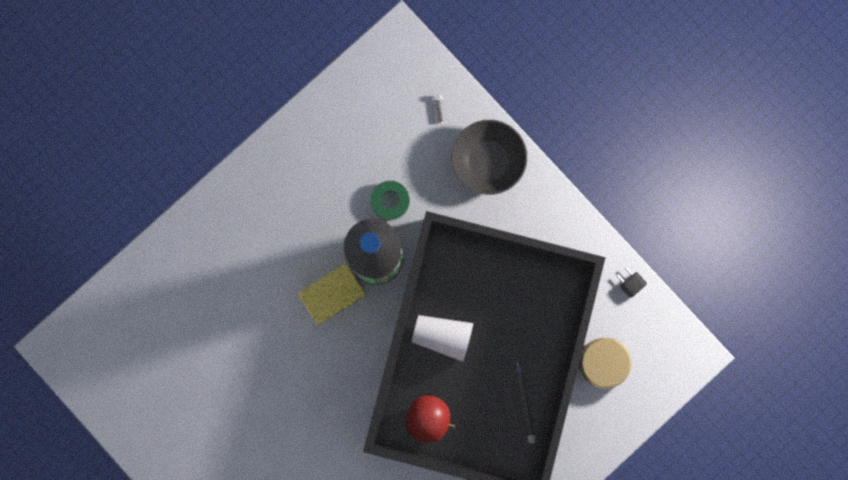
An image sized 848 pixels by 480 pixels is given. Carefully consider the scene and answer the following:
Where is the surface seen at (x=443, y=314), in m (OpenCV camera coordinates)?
(0.033, 0.126, 2.440)

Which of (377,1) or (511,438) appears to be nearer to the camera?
(511,438)

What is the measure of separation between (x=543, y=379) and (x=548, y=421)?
2.77 inches

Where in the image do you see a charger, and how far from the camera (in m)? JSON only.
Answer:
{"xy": [632, 284], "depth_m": 2.421}

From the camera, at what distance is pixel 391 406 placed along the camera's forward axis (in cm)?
242.6

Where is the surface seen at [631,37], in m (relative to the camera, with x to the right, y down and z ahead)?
(0.478, -0.467, 3.332)

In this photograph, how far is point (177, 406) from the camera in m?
2.431

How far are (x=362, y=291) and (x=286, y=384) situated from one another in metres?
0.204

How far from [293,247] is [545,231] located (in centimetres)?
42.9

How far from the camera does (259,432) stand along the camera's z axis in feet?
7.959

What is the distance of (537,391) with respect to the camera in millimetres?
2427

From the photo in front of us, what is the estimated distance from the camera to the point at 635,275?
2.423m

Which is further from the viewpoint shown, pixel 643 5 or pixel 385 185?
pixel 643 5

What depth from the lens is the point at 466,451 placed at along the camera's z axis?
7.935ft

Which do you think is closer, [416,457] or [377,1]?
[416,457]

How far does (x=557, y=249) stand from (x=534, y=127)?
102.1 cm

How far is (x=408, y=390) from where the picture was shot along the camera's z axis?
242.8 centimetres

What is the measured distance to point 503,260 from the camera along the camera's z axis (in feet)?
8.030

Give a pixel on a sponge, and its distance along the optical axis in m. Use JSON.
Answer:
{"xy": [332, 294], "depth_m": 2.414}
